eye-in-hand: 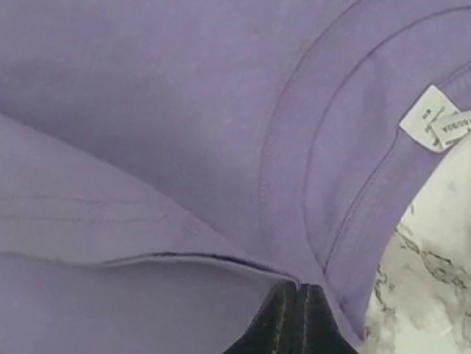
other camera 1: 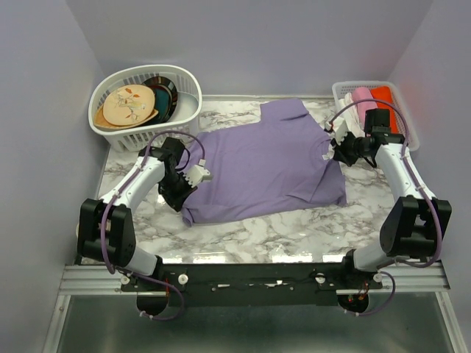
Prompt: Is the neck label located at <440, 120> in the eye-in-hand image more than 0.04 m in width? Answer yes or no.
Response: no

